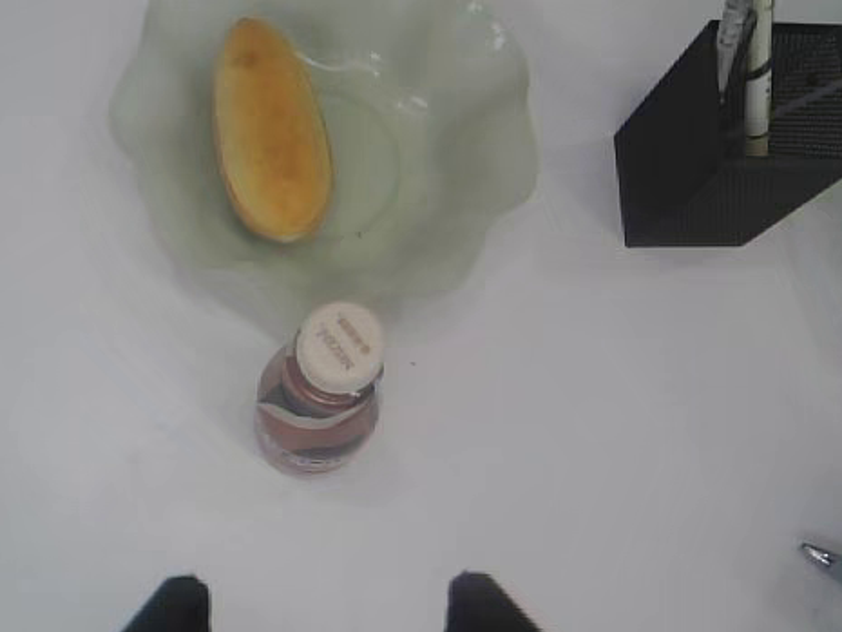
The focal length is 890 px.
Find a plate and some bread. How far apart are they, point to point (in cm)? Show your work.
Plate: pixel (466, 163), depth ≈ 48.9 cm
Bread: pixel (270, 127), depth ≈ 44.1 cm
Gap in the image plane ≈ 10.5 cm
Depth gap = 48.9 − 44.1 = 4.8 cm
Straight-line distance = √(gap in the image plane² + depth gap²) = √(10.5² + 4.8²) = 11.5 cm
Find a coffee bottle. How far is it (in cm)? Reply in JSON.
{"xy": [321, 384], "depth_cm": 32.2}
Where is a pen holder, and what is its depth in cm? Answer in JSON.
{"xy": [719, 172], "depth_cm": 42.8}
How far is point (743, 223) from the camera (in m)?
0.487
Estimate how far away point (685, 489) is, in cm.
48.7
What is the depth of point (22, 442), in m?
0.462
